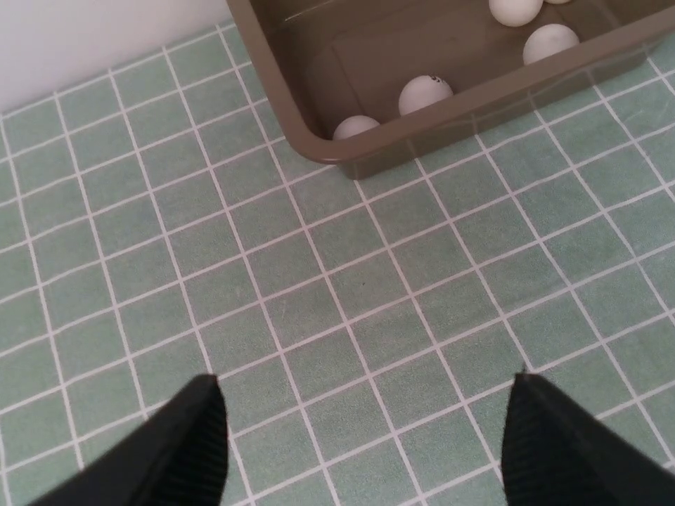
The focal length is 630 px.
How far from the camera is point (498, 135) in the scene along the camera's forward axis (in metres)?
0.465

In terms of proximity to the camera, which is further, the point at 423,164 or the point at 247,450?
the point at 423,164

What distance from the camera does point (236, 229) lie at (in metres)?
0.462

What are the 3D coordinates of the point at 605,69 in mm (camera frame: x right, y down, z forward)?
(186, -128, 442)

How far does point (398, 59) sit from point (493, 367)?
0.251 m

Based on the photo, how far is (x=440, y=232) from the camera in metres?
0.441

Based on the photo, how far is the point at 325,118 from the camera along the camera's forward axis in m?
0.486

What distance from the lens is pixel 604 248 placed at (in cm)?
42.3

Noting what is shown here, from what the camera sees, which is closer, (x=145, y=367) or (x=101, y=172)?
(x=145, y=367)

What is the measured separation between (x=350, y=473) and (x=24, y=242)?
29.4 cm

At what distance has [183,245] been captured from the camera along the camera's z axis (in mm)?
462

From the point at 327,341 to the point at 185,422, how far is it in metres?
0.328

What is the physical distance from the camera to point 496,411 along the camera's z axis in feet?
1.282

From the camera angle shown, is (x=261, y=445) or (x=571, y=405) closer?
(x=571, y=405)

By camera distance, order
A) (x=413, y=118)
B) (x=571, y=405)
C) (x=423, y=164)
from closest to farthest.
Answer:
(x=571, y=405) < (x=413, y=118) < (x=423, y=164)

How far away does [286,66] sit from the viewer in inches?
19.79

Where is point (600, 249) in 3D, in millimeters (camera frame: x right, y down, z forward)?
(176, -2, 423)

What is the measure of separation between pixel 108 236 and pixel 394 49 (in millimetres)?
262

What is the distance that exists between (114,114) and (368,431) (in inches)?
12.63

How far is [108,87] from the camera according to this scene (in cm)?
52.6

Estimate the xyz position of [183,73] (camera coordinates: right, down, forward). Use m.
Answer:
(-0.125, -0.146, 0.523)

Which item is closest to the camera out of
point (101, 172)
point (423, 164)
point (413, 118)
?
point (413, 118)

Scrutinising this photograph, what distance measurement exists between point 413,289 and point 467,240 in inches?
2.04
